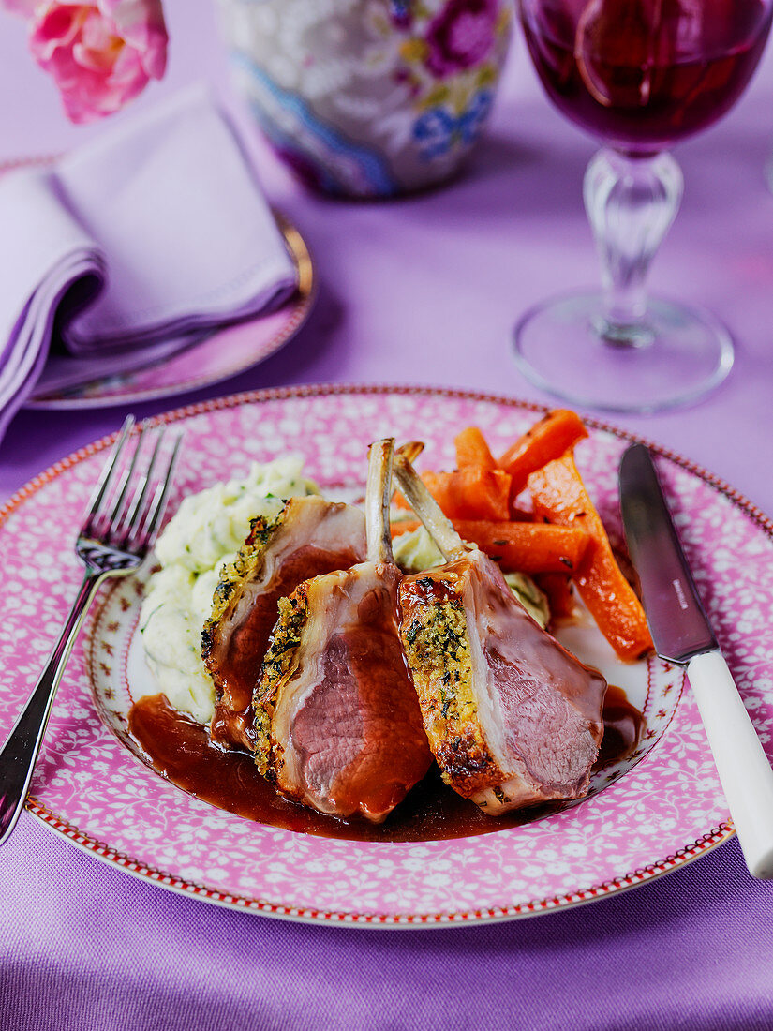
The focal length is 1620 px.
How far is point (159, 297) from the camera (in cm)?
62.4
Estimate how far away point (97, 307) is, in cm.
61.6
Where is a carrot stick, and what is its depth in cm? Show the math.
Location: (597, 557)
Endpoints: (547, 464), (638, 656)
Size in the image = √((638 − 547)² + (656 − 464)²) = 212 px
Physical size ≈ 6.6 cm
Depth = focal length × physical size / size in the image = 1620 × 6.6 / 212 = 50.4 cm
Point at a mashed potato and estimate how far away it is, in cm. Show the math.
Location: (219, 546)
Endpoints: (142, 605), (532, 580)
Size in the image = √((532 − 142)² + (605 − 580)²) = 391 px
Physical size ≈ 11.9 cm
Depth = focal length × physical size / size in the image = 1620 × 11.9 / 391 = 49.3 cm
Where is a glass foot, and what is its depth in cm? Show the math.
Location: (621, 357)
Endpoints: (514, 347), (731, 361)
Size in the image = √((731 − 514)² + (361 − 347)²) = 217 px
Physical size ≈ 8.4 cm
Depth = focal length × physical size / size in the image = 1620 × 8.4 / 217 = 62.7 cm
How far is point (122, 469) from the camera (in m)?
0.539
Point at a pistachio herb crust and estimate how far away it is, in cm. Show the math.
Location: (449, 691)
Endpoints: (420, 577), (469, 796)
Size in the image = √((469 − 420)² + (796 − 577)²) = 224 px
Physical size ≈ 5.9 cm
Depth = focal length × physical size / size in the image = 1620 × 5.9 / 224 = 42.7 cm
